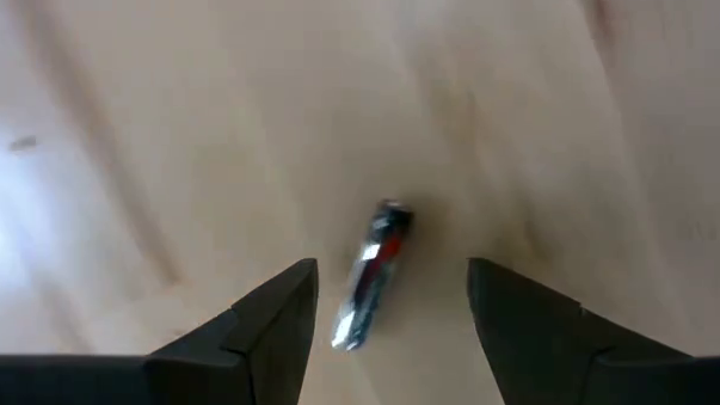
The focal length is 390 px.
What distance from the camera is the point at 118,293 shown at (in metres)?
0.129

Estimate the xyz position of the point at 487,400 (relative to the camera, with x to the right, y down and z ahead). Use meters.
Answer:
(0.039, 0.061, 0.117)

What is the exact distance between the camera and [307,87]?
0.112m

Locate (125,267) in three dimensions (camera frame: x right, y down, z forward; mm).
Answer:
(-78, 21, 127)

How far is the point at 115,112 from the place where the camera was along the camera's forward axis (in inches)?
4.76

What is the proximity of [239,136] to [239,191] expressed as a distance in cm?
1.7

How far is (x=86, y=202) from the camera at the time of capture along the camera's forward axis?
12.6cm

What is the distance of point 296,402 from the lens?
0.085 m

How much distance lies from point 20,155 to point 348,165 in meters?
0.109

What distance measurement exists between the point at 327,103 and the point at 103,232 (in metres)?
0.086

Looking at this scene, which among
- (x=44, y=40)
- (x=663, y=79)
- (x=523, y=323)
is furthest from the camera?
(x=44, y=40)

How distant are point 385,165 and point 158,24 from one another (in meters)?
0.079

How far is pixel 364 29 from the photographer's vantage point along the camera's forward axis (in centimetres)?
10.8

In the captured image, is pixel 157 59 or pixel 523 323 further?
pixel 157 59

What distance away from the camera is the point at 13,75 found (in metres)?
0.124

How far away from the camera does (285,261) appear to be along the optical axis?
0.120 m

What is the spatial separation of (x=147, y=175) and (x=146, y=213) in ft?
0.041

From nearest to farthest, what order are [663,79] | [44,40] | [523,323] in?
[523,323] → [663,79] → [44,40]

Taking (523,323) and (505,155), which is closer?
(523,323)

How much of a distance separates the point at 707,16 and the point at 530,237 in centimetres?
6.9

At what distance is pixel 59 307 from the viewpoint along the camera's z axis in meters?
0.133

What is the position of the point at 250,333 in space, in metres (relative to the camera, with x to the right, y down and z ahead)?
(-0.018, 0.022, 0.063)

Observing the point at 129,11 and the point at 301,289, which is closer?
the point at 301,289
